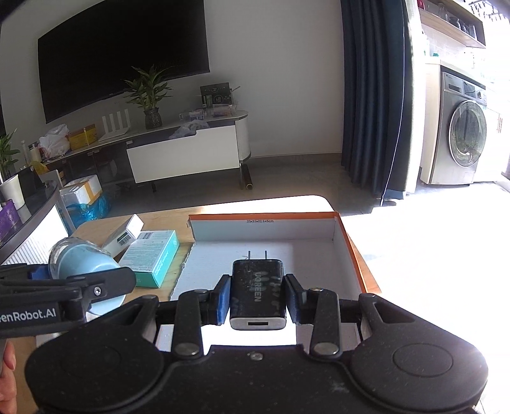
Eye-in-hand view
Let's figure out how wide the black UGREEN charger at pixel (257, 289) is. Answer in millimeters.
approximately 25 mm
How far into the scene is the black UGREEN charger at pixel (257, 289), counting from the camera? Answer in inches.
approximately 5 in
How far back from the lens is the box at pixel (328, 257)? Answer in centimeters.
approximately 31 cm
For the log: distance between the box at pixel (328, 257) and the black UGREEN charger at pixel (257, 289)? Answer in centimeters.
approximately 22 cm
